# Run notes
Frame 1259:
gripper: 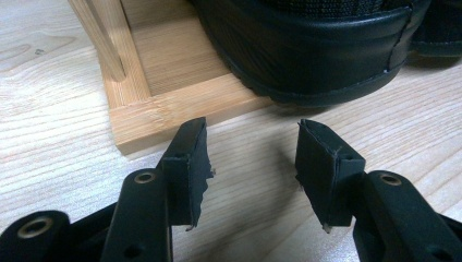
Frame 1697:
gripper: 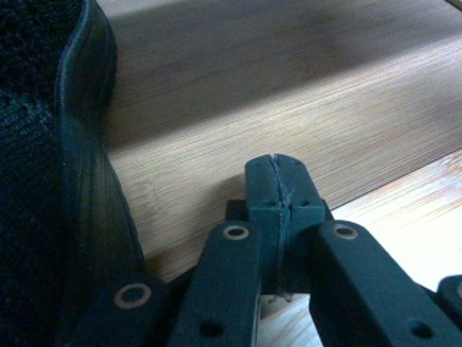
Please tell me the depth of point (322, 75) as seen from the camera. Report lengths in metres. 0.151 meters.
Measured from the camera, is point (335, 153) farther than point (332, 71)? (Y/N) N.
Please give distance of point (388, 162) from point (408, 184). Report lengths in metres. 0.011 meters.
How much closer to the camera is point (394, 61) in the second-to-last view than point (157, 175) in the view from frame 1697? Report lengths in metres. 0.030 meters.
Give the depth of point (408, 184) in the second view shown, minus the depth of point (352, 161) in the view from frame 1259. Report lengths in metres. 0.051 meters.
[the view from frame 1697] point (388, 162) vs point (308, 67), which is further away Point (308, 67).
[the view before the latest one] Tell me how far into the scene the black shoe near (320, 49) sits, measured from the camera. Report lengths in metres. 0.082 meters.
